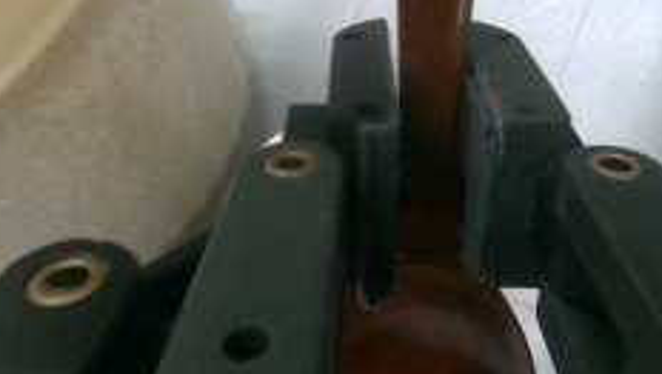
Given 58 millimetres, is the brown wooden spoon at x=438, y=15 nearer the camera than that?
no
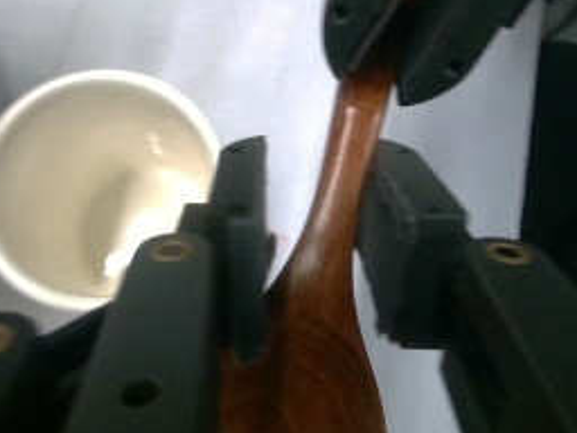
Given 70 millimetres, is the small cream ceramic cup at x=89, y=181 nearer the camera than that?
no
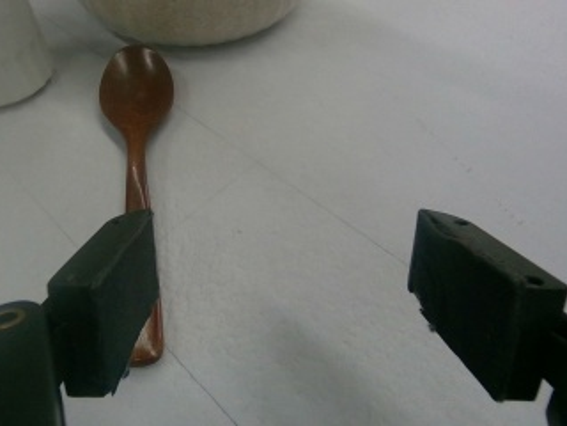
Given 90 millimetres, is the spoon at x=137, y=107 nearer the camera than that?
no
